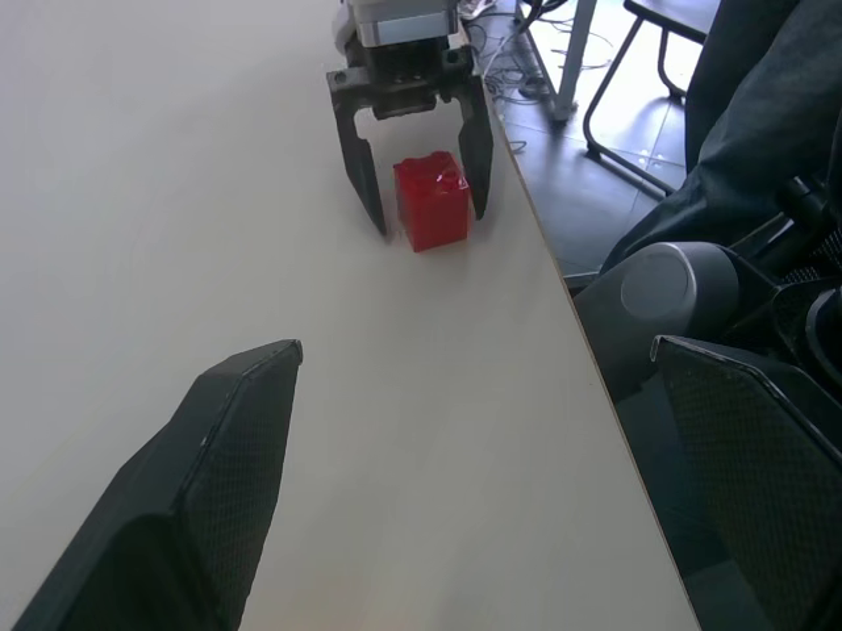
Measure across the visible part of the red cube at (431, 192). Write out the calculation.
Actual size ≈ 4.7 cm
Edges: (423, 158), (445, 243)
Apparent size = √((445 - 423)² + (243 - 158)²) = 88 px
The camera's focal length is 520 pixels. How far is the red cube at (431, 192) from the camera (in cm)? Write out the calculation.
Distance from the camera = focal length × actual size / apparent size = 520 × 4.7 / 88 = 27.8 cm
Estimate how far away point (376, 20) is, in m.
0.225
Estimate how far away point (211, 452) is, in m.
0.063
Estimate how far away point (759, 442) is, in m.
0.072
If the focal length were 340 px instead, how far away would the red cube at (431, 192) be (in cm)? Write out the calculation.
Distance from the camera = focal length × actual size / apparent size = 340 × 4.7 / 88 = 18.2 cm
